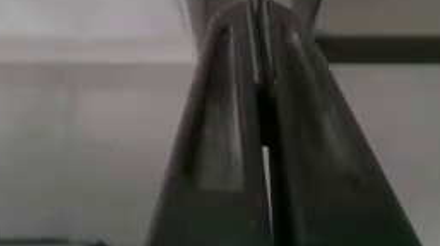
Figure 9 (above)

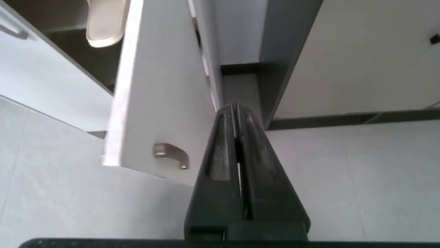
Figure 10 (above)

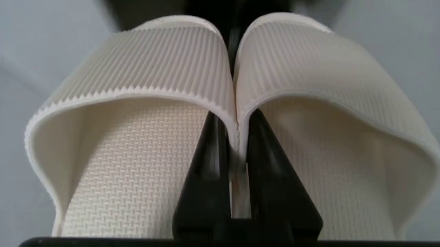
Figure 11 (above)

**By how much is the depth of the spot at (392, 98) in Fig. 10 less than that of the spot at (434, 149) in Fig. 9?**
339 mm

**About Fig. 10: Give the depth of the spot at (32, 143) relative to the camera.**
1083 mm

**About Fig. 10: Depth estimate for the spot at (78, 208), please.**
981 mm

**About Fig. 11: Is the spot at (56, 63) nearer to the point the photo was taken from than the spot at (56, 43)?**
no

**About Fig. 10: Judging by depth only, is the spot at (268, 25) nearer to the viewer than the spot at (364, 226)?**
yes

